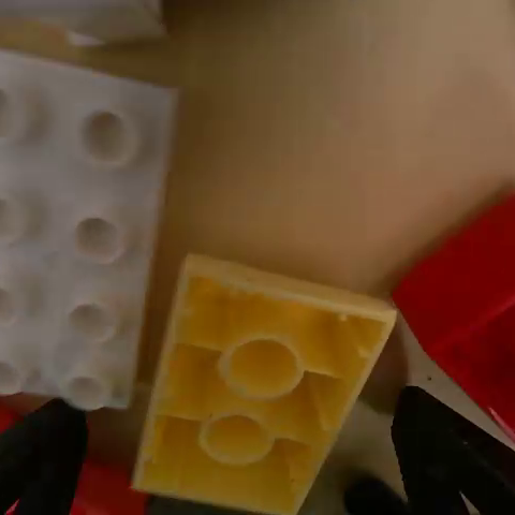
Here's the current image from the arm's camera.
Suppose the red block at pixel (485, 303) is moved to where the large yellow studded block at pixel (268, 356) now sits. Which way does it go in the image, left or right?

Left.

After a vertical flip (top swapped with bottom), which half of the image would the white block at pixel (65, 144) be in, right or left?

Left.

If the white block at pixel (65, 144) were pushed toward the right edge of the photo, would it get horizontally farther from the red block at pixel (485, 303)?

No.

